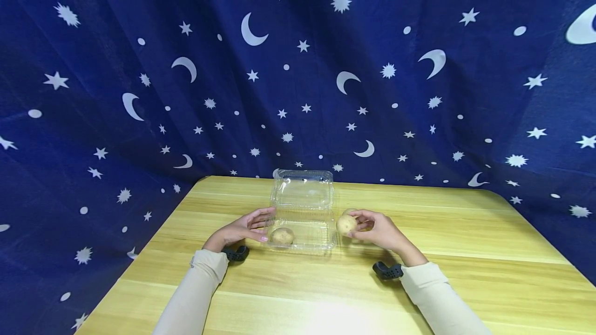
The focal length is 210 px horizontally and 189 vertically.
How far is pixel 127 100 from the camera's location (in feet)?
1.464

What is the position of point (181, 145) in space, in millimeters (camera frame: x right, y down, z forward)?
(-336, -75, 648)

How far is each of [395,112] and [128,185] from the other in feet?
2.122

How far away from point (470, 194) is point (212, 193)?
0.828 m

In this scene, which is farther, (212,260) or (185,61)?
(185,61)

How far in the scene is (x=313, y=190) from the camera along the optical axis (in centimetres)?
63.3

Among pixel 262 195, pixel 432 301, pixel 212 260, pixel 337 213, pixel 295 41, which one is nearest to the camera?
pixel 432 301

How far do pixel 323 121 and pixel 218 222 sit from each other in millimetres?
447

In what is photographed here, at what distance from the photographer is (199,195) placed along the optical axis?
27.79 inches

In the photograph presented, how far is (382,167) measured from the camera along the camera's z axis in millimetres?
691

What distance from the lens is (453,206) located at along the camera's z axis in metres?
0.629

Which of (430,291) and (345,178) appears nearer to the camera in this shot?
(430,291)

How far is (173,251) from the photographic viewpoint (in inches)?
20.98

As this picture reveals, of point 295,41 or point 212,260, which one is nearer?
point 212,260

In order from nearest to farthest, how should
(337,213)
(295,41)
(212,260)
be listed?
(212,260) < (295,41) < (337,213)

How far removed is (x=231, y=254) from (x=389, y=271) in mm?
335

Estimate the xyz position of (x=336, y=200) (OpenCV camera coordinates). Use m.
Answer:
(0.138, 0.115, 0.675)

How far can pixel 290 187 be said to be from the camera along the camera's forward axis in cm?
63.7

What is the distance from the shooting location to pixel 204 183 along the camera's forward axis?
76.0 cm

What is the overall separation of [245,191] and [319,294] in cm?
41.5

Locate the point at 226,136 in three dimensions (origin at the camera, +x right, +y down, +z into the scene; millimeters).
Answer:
(-211, -112, 683)

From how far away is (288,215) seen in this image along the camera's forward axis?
613mm

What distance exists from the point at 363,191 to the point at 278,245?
13.76 inches
